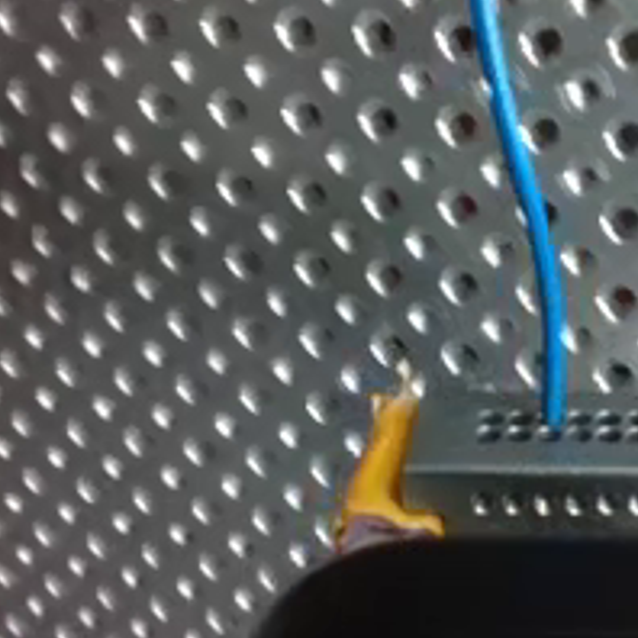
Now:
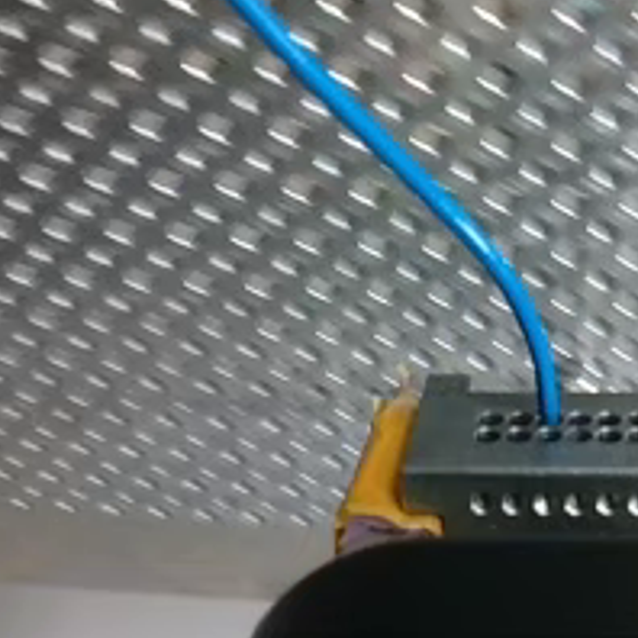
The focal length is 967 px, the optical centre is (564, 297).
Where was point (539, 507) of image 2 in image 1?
moved
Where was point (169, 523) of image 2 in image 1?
out of view
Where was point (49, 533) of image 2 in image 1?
out of view
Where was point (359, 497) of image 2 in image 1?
on the gripper
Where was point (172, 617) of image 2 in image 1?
out of view
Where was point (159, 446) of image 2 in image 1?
out of view
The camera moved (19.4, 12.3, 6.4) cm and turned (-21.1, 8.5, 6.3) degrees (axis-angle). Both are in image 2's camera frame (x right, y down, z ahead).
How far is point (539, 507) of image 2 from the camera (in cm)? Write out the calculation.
Same point in image 1: it moved, so can't triangulate
Depth ≈ 11.6 cm
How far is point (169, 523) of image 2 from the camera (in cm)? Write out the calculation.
Same point in image 1: out of view, so can't triangulate
Depth ≈ 41.5 cm
